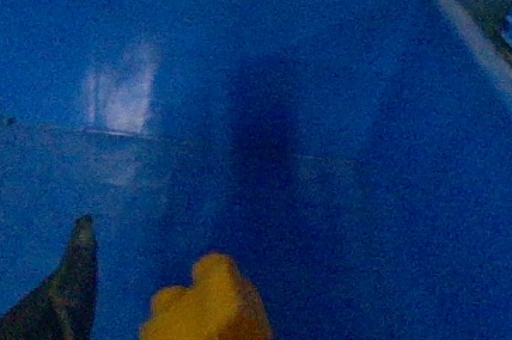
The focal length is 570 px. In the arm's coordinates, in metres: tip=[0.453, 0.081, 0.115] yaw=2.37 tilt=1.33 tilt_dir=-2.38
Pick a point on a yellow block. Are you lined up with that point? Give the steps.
Yellow block: pixel (206, 328)
Going straight down, the gripper lands: below the picture
Error right in the picture ≈ -0.012 m
Error up in the picture ≈ 0.079 m
Picture right, in the arm's axes = (cos(yaw), sin(yaw)) = (cos(2.37), sin(2.37)) = (-0.717, 0.697)
Picture up, in the arm's axes = (-sin(yaw), cos(yaw)) = (-0.697, -0.717)
Move = error right * picture right + error up * picture up = -0.012 * (-0.717, 0.697) + 0.079 * (-0.697, -0.717) = (-0.046, -0.065) m
New position = tip + move = (0.453, 0.081) + (-0.046, -0.065) = (0.407, 0.016) m
Length of the move = sqrt((-0.046)^2 + (-0.065)^2) = 0.080 m
Lined up (within 0.02 m)? 0.080 >= 0.02, so no
